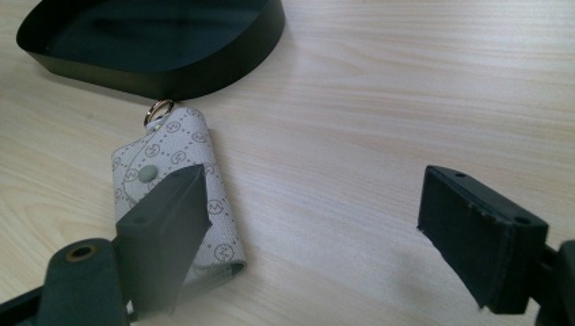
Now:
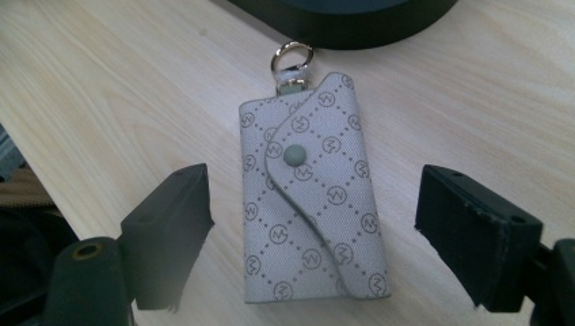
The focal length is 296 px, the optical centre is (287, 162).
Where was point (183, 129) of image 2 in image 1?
[72, 195]
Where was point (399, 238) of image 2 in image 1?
[260, 221]
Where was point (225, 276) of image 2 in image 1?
hidden
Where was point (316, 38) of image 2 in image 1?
[175, 93]
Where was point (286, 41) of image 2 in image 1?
[156, 102]
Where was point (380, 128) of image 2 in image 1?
[234, 142]
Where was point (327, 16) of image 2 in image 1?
[171, 72]
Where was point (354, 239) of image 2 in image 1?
hidden
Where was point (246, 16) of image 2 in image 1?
[124, 95]
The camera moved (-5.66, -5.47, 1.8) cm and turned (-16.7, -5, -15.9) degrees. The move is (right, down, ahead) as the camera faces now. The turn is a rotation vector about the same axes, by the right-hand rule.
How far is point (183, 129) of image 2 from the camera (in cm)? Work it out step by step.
In image 1: (72, 195)
Lens distortion: small
Corrected for the turn = (72, 195) rotated by (16.7, 5, 15.9) degrees = (113, 54)
Shift in y = 54 - 129 = -75 px
Pixels from centre = 54 - 162 = -108 px
Depth = (focal length * move down - pixels from centre * move ahead) / shift = (296 * (-5.47) - (-108) * 1.8) / (-75) = (-1619.12 - (-194.4)) / (-75) = -1424.72 / (-75) = 19.0 cm
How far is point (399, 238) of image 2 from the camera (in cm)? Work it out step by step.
In image 1: (260, 221)
Lens distortion: small
Corrected for the turn = (260, 221) rotated by (16.7, 5, 15.9) degrees = (283, 129)
Shift in x = 283 - 399 = -116 px
Pixels from centre = 283 - 287 = -4 px
Depth = (focal length * move right - pixels from centre * move ahead) / shift = (296 * (-5.66) - (-4) * 1.8) / (-116) = (-1675.36 - (-7.2)) / (-116) = -1668.16 / (-116) = 14.4 cm
